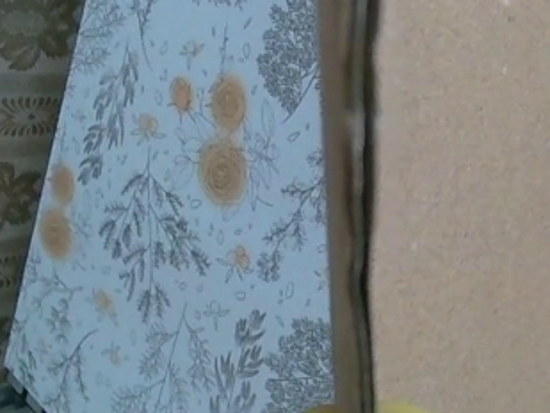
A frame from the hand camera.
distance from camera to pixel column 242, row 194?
around 41 centimetres
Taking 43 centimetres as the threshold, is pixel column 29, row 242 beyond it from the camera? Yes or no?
yes
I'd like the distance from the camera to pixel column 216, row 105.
around 42 centimetres
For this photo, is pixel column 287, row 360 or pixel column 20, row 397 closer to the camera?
pixel column 287, row 360
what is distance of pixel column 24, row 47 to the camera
around 49 centimetres
